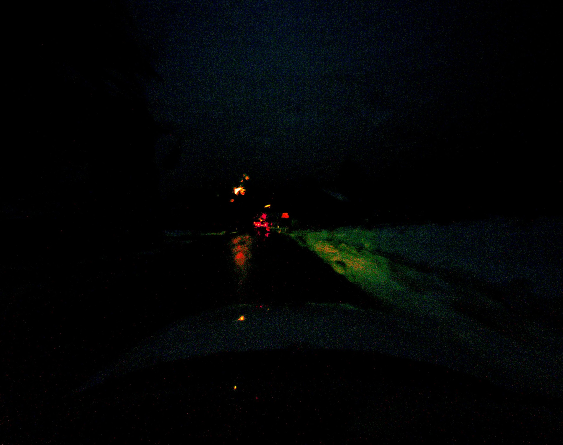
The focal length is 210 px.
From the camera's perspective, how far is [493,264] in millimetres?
5555

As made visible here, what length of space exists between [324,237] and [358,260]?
1074 centimetres

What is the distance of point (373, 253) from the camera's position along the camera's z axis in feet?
25.8

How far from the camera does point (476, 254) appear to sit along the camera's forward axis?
22.0 ft

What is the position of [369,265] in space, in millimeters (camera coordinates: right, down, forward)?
(2576, 1333, 6434)

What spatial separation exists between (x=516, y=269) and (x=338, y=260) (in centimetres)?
443

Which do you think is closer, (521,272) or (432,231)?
(521,272)

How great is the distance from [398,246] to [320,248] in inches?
145

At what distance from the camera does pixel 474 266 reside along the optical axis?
5.51m

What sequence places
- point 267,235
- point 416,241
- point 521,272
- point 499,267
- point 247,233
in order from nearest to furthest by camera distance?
point 521,272, point 499,267, point 416,241, point 267,235, point 247,233

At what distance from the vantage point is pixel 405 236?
1409 centimetres

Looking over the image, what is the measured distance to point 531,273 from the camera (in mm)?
4583

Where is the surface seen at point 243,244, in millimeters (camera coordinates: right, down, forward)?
(-2750, 1538, 13944)

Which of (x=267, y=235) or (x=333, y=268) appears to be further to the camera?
(x=267, y=235)

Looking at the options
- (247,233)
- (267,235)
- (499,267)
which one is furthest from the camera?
(247,233)

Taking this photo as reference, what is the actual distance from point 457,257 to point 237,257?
7852 mm

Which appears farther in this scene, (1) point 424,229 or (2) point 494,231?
(1) point 424,229

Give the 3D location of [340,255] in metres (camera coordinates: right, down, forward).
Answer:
(2.25, 1.37, 8.64)

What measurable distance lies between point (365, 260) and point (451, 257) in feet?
8.87

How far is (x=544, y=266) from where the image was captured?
4860 millimetres

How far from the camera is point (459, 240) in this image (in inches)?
424

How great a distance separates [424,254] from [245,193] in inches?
1916

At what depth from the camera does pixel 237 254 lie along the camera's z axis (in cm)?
1002
